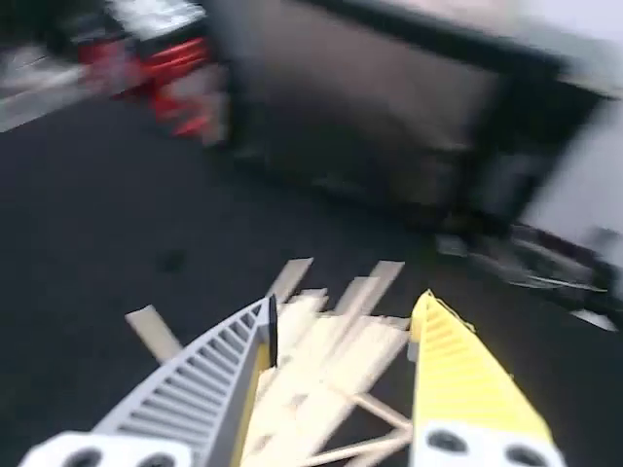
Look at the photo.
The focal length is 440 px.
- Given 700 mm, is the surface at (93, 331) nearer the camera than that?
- yes
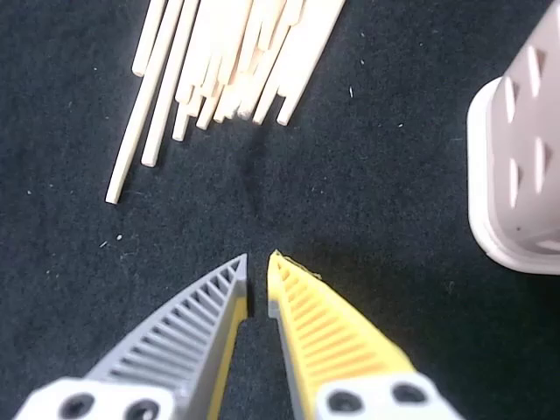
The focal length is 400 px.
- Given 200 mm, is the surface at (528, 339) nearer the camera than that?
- yes
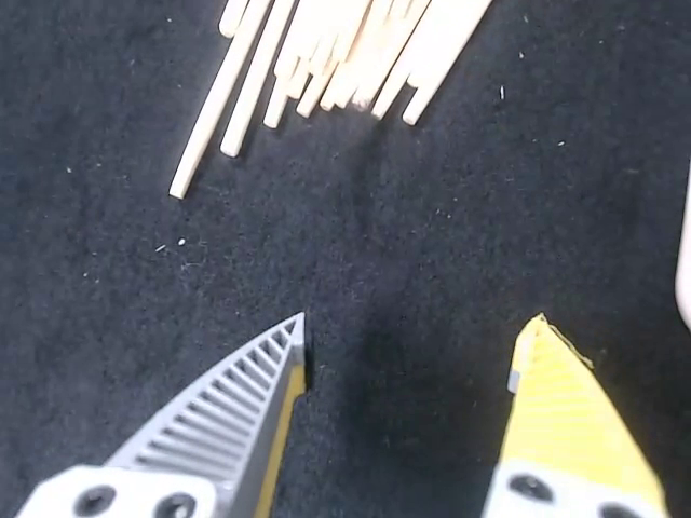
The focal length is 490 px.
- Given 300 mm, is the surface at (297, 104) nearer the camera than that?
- yes
